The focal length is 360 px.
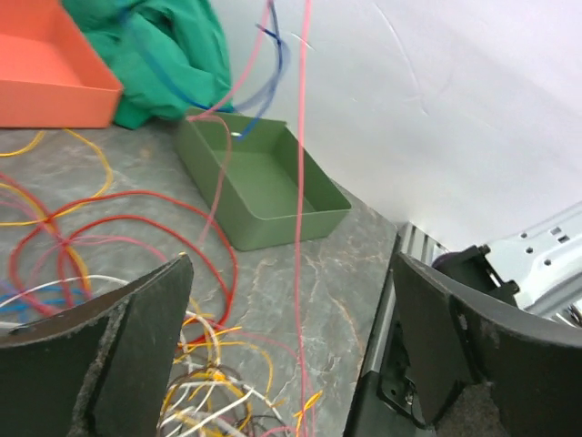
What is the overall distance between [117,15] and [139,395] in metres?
0.56

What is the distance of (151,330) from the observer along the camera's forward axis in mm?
105

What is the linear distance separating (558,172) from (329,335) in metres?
0.48

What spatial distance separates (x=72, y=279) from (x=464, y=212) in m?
0.62

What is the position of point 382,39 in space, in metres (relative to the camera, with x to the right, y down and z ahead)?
(0.144, -0.300, 0.590)

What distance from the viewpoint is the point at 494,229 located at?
2.142 feet

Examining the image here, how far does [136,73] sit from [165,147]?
9.9 centimetres

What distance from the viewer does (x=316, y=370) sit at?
14.11 inches

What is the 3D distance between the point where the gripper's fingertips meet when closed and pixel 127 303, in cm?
7.1

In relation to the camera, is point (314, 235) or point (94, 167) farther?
point (314, 235)

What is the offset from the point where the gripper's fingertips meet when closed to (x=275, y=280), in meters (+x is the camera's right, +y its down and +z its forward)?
(-0.023, 0.053, 0.269)

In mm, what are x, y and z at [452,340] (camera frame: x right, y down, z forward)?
(41, 32, 92)

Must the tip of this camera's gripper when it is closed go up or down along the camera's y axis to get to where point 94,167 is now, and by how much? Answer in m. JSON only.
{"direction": "up", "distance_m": 0.077}

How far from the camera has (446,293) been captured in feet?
0.32

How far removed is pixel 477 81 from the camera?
1.859 ft

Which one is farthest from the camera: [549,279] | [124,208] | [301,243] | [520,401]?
[301,243]

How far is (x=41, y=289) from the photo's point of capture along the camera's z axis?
28.1cm

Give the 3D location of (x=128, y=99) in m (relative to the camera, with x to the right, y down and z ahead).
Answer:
(-0.213, -0.153, 0.450)

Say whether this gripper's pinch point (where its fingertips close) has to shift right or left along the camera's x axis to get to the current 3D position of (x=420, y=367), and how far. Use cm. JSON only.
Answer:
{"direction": "right", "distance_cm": 4.2}

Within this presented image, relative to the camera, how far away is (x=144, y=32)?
44.7 cm

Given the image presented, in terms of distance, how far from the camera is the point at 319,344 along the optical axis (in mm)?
384

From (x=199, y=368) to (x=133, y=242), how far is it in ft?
0.47

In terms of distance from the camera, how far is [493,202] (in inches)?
24.98

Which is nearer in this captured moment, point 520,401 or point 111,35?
point 520,401

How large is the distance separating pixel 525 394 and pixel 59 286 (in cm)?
32.7

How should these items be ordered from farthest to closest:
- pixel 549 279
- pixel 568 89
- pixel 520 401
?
pixel 568 89
pixel 549 279
pixel 520 401

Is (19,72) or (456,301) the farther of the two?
(19,72)
